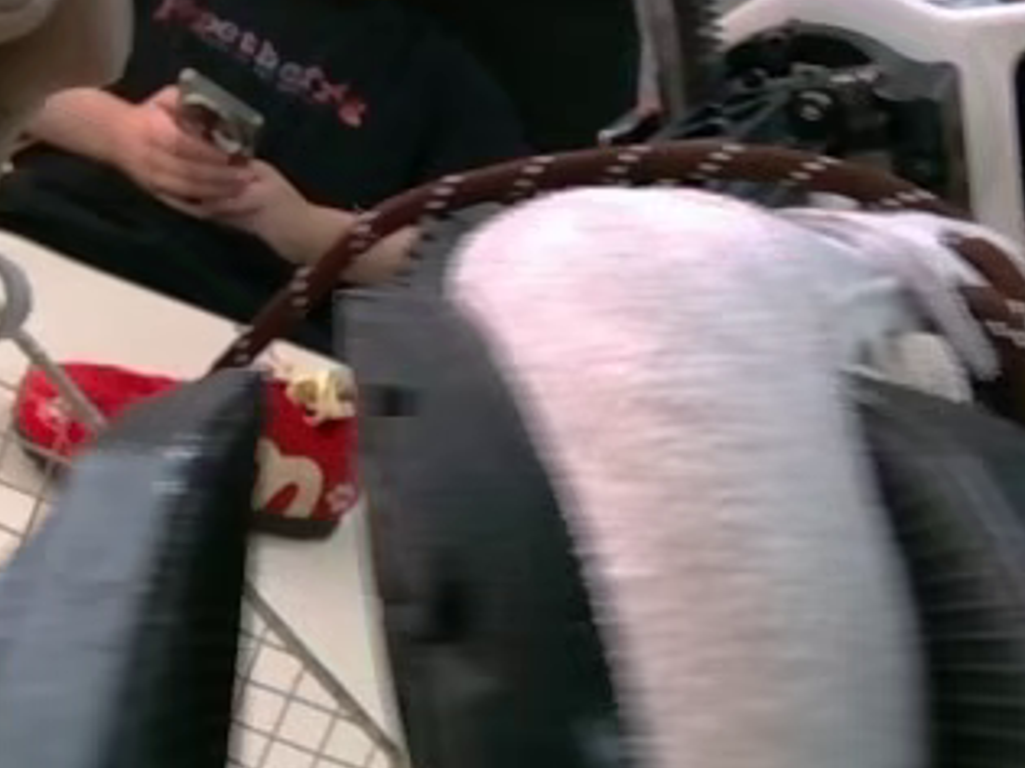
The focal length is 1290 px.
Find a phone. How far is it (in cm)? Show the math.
Location: (209, 115)
Edges: (181, 92), (256, 144)
Size in pixels = sqrt((256 - 181)^2 + (144 - 92)^2) = 91 px
Actual size: about 7.3 cm
Distance from the camera = focal length * actual size / size in pixels = 1290 * 7.3 / 91 = 103.5 cm
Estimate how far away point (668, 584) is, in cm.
6.5
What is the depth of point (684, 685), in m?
0.06
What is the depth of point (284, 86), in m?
1.25
